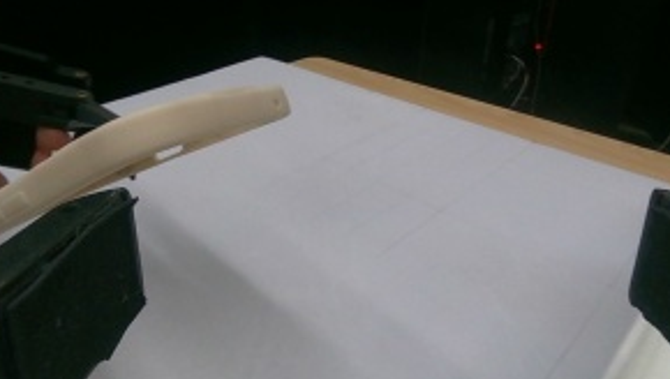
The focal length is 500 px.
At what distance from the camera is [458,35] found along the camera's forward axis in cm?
160.7

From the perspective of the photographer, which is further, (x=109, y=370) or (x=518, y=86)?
(x=518, y=86)

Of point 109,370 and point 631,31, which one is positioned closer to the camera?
point 109,370

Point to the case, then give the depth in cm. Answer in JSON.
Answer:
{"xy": [142, 139], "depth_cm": 12.4}

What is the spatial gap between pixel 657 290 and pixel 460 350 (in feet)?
0.600

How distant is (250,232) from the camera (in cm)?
34.6

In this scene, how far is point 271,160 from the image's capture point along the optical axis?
17.12 inches

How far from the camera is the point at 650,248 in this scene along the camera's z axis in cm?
8.5

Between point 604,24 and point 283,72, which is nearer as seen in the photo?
point 283,72

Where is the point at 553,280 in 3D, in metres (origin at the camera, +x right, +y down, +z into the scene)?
(0.131, 0.055, 0.297)

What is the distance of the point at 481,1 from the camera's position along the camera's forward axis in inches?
63.03

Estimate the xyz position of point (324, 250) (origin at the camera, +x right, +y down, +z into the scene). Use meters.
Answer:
(-0.007, 0.040, 0.327)

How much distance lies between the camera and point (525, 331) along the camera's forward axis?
264 millimetres

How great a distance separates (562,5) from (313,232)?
1.953 meters

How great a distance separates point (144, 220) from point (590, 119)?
181.0 centimetres

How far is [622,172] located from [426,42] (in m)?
1.209

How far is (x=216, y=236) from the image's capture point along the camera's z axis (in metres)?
0.343

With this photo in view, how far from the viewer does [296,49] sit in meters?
1.660
